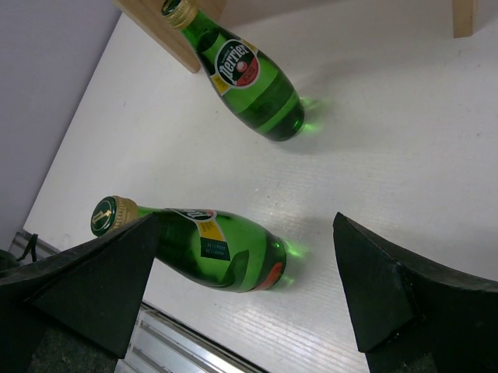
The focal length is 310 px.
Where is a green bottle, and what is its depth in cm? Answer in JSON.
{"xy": [247, 81], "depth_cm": 28.0}
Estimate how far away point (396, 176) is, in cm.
28.0
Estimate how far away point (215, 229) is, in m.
0.23
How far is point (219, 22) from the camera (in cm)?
53.3
